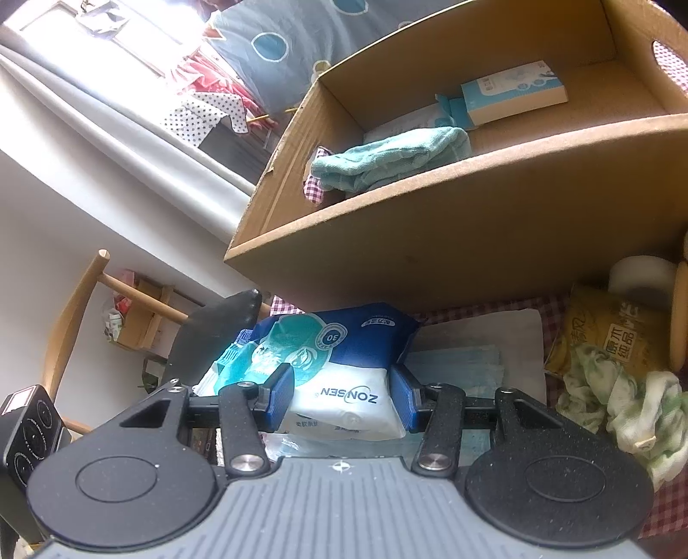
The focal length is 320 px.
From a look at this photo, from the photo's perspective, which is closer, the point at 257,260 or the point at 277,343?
the point at 277,343

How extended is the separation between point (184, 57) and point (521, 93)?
7.004 ft

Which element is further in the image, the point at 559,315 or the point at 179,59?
the point at 179,59

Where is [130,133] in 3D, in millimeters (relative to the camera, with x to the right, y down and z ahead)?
(-740, -567, 845)

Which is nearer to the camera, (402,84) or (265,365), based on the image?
(265,365)

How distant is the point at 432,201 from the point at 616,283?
4.25 inches

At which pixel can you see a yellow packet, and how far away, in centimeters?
(612, 335), 11.3 centimeters

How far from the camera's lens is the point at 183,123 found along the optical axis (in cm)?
113.4

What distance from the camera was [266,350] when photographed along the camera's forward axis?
0.172 metres

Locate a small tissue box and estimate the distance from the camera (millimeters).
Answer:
(516, 89), 231 millimeters

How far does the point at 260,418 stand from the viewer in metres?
0.091

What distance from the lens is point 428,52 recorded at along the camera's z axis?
26.5 centimetres

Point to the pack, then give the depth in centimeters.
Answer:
[344,364], 14.5 centimeters

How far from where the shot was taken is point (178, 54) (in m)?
1.461

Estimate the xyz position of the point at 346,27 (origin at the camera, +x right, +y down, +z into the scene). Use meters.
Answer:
(0.027, -1.354, 1.212)

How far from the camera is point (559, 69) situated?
22.3 cm

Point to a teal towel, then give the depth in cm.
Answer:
(387,160), 24.6 cm

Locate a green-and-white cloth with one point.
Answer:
(623,400)

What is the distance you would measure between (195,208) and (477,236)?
1.066 m

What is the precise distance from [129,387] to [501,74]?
1697mm

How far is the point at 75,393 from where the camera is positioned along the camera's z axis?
104.6 cm

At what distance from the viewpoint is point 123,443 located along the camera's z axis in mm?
54

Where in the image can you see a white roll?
(641,275)
